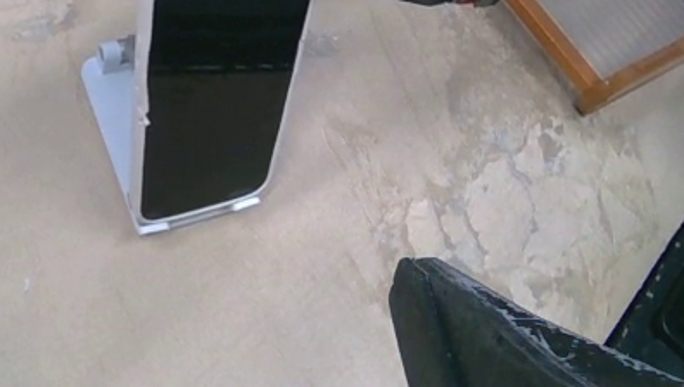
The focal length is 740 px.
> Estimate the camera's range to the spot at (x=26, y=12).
407 mm.
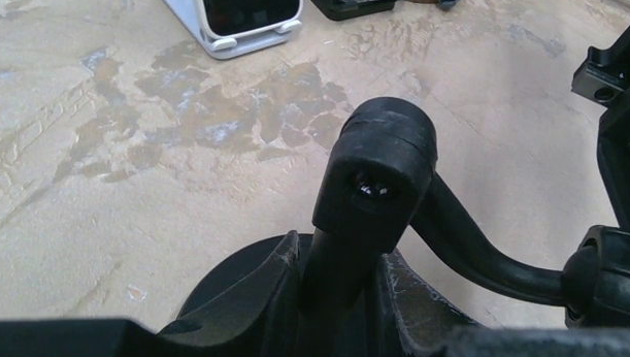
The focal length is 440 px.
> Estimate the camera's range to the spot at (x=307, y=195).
253 mm.
